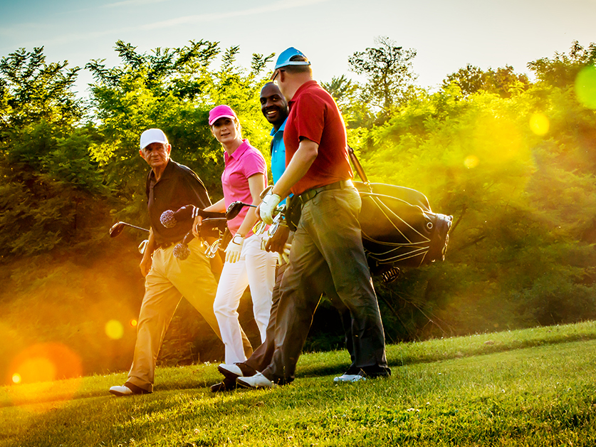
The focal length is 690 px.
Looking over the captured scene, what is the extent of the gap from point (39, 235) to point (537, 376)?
23163 mm

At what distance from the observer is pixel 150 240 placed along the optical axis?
6842 mm

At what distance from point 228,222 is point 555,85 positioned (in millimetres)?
33811

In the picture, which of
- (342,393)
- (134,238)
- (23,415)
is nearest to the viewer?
(342,393)

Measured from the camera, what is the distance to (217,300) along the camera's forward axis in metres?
6.39

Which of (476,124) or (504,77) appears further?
(504,77)

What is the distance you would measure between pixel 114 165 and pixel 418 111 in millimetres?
13638

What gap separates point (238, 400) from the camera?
458 centimetres

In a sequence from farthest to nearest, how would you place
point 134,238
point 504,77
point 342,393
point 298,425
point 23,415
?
point 504,77
point 134,238
point 23,415
point 342,393
point 298,425

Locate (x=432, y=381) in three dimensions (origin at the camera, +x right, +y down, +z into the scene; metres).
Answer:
(0.96, 1.12, 4.93)

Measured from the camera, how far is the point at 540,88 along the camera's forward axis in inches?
1371

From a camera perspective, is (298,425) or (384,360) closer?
(298,425)

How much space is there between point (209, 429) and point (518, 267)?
87.4 ft

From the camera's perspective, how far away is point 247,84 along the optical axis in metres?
24.9

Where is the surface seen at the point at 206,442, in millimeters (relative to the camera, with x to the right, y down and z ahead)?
(-466, 1110, 3493)

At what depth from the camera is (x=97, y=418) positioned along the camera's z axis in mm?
4676

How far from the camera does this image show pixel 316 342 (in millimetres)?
24338

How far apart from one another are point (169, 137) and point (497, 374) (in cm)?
1720

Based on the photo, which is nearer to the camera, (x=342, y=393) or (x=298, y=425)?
(x=298, y=425)

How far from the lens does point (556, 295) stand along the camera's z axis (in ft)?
88.6

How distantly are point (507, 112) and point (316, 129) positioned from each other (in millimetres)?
26684

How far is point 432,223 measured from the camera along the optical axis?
550 cm

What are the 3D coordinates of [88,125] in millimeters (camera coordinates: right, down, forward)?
(-8176, -3824, 26858)
